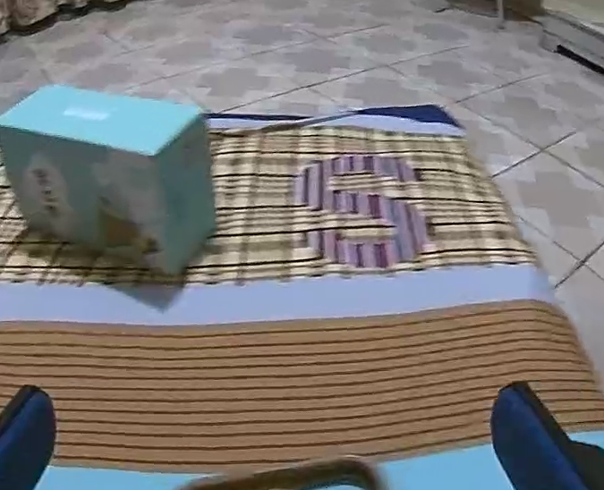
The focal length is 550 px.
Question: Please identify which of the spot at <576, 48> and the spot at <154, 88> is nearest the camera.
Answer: spot at <154, 88>

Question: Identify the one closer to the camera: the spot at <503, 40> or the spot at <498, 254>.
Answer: spot at <498, 254>

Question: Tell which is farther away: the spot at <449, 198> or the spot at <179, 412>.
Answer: spot at <449, 198>

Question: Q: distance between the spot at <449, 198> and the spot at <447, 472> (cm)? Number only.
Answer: 17.1

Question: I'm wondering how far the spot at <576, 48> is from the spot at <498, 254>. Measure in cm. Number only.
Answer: 193.3

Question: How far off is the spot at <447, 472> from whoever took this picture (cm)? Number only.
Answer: 18.2

